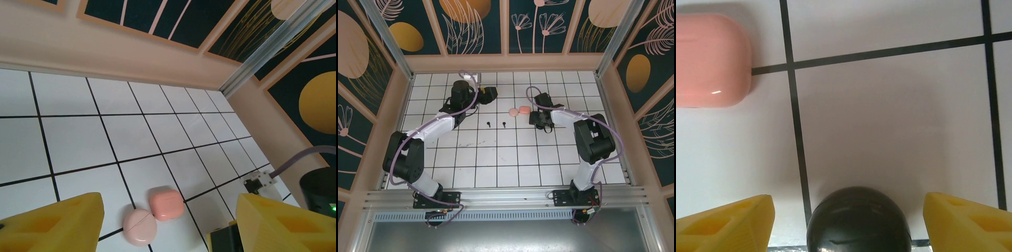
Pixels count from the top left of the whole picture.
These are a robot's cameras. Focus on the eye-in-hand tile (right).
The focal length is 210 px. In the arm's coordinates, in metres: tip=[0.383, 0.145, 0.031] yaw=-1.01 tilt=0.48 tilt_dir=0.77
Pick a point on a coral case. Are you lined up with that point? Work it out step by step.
Coral case: pixel (707, 60)
Spot straight below the gripper: (848, 203)
Offset right in the image ≈ -0.062 m
Offset up in the image ≈ 0.066 m
Image right, in the arm's axes = (cos(yaw), sin(yaw)) = (cos(-1.01), sin(-1.01)) = (0.532, -0.847)
Image up, in the arm's axes = (-sin(yaw), cos(yaw)) = (0.847, 0.532)
Move = offset right × image right + offset up × image up = -0.062 × (0.532, -0.847) + 0.066 × (0.847, 0.532) = (0.023, 0.088) m
New position = tip + move = (0.383, 0.145) + (0.023, 0.088) = (0.406, 0.233) m
Length of the move = √(0.023² + 0.088²) = 0.091 m
Lined up (within 0.02 m)? 0.091 ≥ 0.02, so no
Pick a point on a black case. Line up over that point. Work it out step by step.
Black case: pixel (857, 222)
Spot straight below the gripper: (848, 203)
Offset right in the image ≈ 0.004 m
Offset up in the image ≈ -0.009 m
Image right, in the arm's axes = (cos(yaw), sin(yaw)) = (cos(-1.01), sin(-1.01)) = (0.532, -0.847)
Image up, in the arm's axes = (-sin(yaw), cos(yaw)) = (0.847, 0.532)
Move = offset right × image right + offset up × image up = 0.004 × (0.532, -0.847) + (-0.009) × (0.847, 0.532) = (-0.005, -0.008) m
New position = tip + move = (0.383, 0.145) + (-0.005, -0.008) = (0.378, 0.137) m
Length of the move = √((-0.005)² + (-0.008)²) = 0.009 m
Lined up before the move (within 0.02 m)? 0.009 < 0.02, so yes
